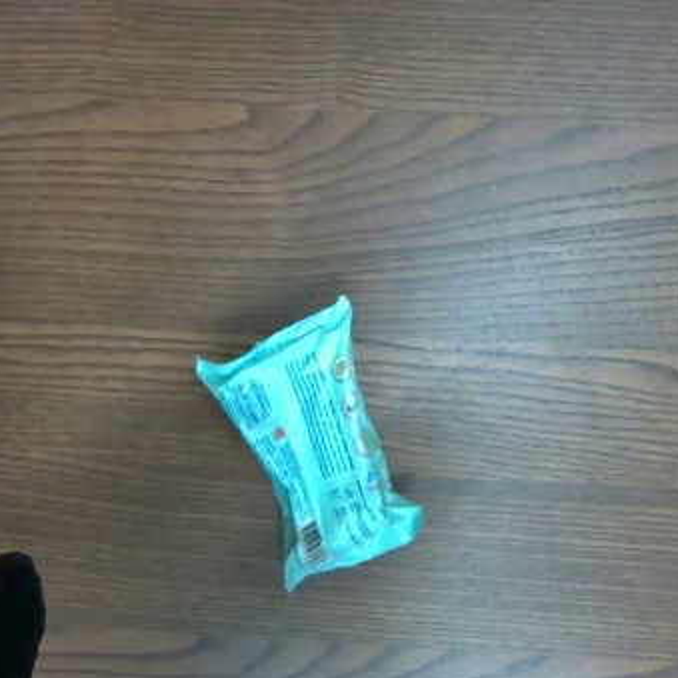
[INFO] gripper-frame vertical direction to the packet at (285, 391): Down.
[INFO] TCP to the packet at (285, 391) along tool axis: 20.7 cm.
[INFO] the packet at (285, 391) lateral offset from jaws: Left 4.2 cm.
